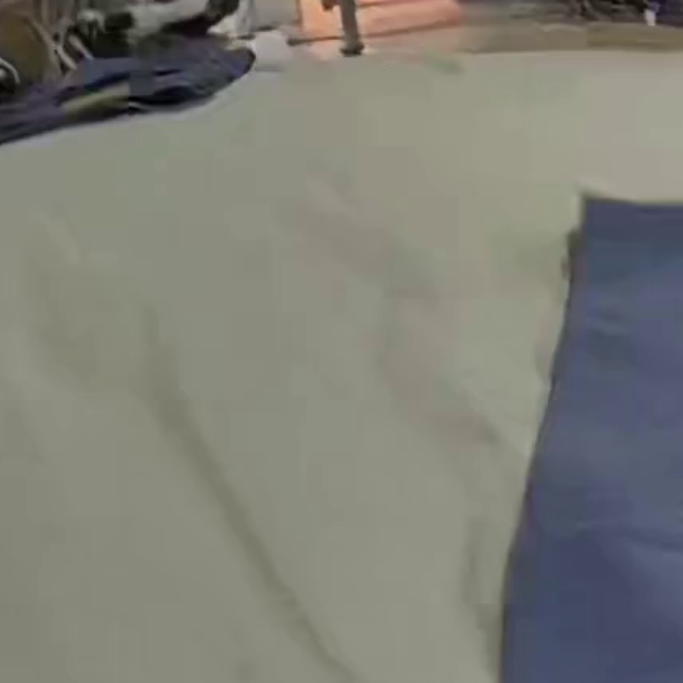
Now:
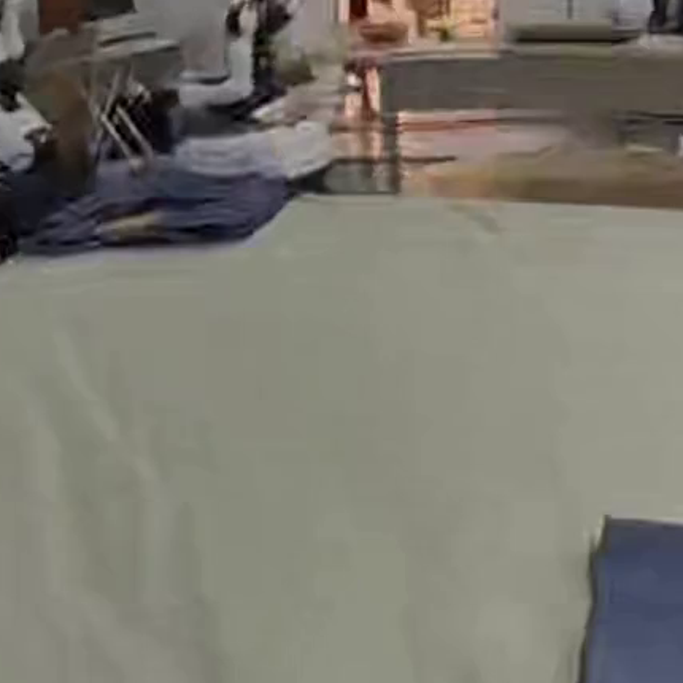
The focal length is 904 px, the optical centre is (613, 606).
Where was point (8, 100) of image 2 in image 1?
out of view
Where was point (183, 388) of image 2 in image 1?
[151, 213]
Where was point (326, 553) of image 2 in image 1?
[299, 313]
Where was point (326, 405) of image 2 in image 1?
[296, 207]
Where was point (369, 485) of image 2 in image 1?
[341, 259]
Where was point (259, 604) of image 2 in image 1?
[231, 359]
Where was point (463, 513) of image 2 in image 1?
[438, 271]
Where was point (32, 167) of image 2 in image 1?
out of view
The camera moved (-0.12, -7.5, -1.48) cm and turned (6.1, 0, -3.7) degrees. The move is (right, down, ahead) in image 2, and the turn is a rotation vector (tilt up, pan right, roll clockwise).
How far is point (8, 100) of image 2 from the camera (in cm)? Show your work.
In image 1: out of view, so can't triangulate
Depth: about 263.7 cm
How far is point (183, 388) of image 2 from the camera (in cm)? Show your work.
In image 1: (151, 213)
Lens distortion: too large to triangulate
Depth: about 54.8 cm
